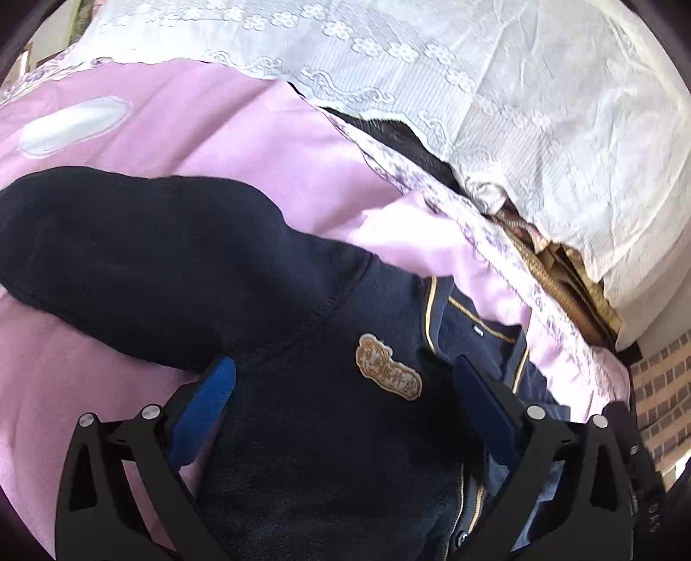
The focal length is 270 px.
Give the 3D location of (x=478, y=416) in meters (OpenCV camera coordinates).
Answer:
(0.050, 0.050, 0.081)

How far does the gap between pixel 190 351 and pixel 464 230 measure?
1.106 ft

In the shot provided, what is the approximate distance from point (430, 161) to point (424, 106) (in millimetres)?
109

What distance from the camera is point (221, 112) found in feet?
0.78

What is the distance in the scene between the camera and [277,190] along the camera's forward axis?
21.8 centimetres

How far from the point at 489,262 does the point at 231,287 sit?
0.32 m

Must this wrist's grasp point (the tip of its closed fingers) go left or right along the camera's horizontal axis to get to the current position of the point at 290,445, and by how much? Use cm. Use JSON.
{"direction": "left", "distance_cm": 2.6}

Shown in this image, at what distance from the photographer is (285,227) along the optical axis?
7.19 inches

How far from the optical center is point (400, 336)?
0.19 m

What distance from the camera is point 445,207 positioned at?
337 millimetres

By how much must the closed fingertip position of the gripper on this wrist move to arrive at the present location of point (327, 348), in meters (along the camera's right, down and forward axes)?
(-0.009, 0.003, 0.021)

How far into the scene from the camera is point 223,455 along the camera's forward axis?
96 mm

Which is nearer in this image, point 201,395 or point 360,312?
point 201,395

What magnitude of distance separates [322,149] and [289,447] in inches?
11.57

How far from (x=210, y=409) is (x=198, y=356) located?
4.1cm

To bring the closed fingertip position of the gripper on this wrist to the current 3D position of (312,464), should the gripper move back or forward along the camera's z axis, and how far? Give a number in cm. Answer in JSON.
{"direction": "back", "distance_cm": 2.1}

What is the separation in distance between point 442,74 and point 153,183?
1.479 feet

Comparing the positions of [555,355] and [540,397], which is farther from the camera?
[555,355]

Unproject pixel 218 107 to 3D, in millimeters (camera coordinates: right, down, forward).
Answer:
(-149, -210, 241)

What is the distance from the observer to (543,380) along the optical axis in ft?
0.82

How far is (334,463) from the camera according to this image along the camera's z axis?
0.11 m

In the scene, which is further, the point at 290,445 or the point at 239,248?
the point at 239,248

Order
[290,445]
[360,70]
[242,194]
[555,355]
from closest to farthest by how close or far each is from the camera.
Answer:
[290,445] → [242,194] → [555,355] → [360,70]

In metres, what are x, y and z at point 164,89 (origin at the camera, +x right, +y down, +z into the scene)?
(-0.235, -0.253, 0.216)

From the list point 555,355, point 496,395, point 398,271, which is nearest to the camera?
point 496,395

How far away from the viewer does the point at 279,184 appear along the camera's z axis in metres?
0.22

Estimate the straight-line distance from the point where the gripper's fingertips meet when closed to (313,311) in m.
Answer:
0.04
